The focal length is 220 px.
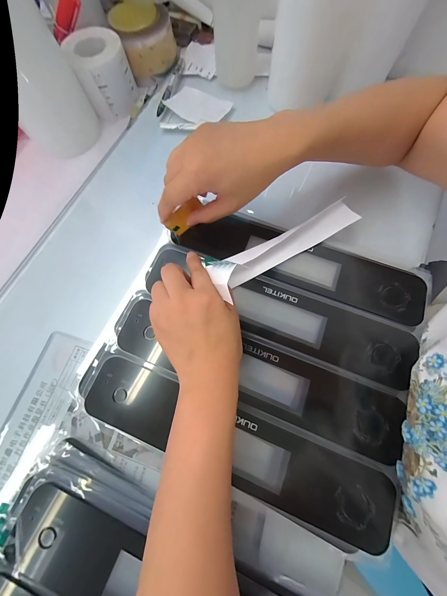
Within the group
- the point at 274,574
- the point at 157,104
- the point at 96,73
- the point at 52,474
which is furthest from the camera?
the point at 157,104

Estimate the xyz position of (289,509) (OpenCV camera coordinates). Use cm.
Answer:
(6.2, 19.7, 20.5)

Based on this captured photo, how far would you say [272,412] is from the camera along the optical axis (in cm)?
22.5

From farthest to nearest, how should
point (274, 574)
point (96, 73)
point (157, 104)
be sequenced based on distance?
point (157, 104)
point (96, 73)
point (274, 574)

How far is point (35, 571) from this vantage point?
188 mm

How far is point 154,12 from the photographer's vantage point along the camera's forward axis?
361mm

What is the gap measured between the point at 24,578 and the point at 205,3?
820 mm

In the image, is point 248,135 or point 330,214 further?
point 330,214

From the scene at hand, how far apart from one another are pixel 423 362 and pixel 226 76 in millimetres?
529

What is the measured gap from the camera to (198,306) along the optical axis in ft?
0.65

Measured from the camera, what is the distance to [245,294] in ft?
0.85

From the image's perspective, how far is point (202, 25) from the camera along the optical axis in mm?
419

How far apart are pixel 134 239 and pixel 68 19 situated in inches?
13.72

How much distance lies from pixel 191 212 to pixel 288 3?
39.6 cm

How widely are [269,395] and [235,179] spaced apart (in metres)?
0.22

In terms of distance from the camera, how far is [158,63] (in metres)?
0.38

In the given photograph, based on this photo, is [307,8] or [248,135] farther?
[307,8]

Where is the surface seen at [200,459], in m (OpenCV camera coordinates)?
(-0.018, 0.130, 0.176)

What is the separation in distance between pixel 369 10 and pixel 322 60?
11.1cm

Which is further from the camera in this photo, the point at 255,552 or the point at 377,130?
the point at 377,130

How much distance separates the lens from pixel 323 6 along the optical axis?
324mm

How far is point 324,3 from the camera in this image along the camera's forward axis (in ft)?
1.04

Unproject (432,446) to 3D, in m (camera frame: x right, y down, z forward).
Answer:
(0.164, 0.116, 0.171)
